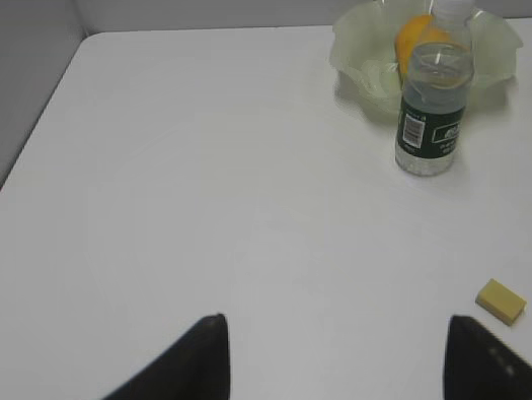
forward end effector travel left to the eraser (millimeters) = 236
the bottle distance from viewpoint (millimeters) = 408
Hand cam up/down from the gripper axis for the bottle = up
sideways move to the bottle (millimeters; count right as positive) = 90
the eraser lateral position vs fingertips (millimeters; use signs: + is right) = 127
